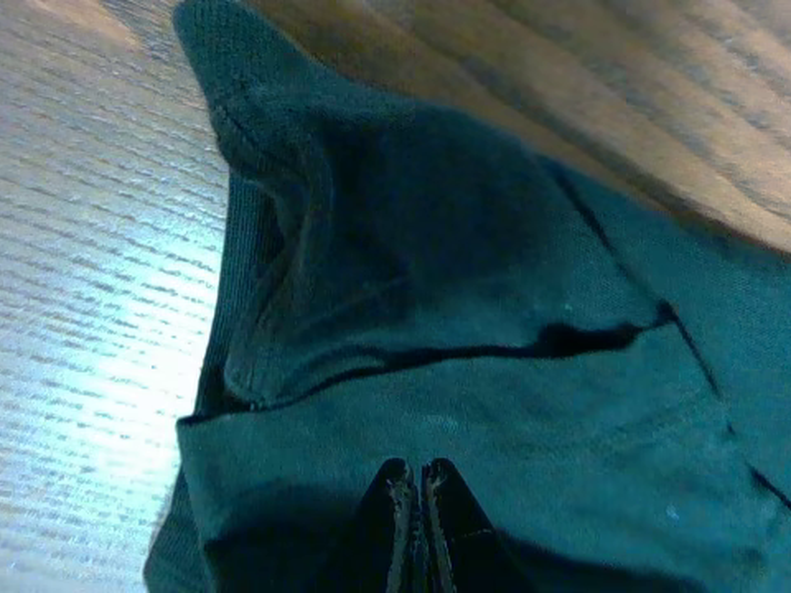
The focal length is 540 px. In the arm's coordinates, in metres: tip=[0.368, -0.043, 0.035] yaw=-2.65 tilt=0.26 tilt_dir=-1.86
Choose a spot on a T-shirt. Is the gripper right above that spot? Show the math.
T-shirt: at (669, 389)
Where the gripper would land: (386, 391)
Offset right in the picture ≈ 0.078 m
Offset up in the picture ≈ -0.004 m
Picture right, in the arm's axes = (cos(yaw), sin(yaw)) = (cos(-2.65), sin(-2.65)) = (-0.882, -0.472)
Picture up, in the arm's axes = (-sin(yaw), cos(yaw)) = (0.472, -0.882)
Move = offset right × picture right + offset up × picture up = 0.078 × (-0.882, -0.472) + (-0.004) × (0.472, -0.882) = (-0.071, -0.033) m
Target = tip + move = (0.368, -0.043) + (-0.071, -0.033) = (0.297, -0.076) m
Distance to move = √((-0.071)² + (-0.033)²) = 0.078 m
Lined up (within 0.02 m)? 0.078 ≥ 0.02, so no
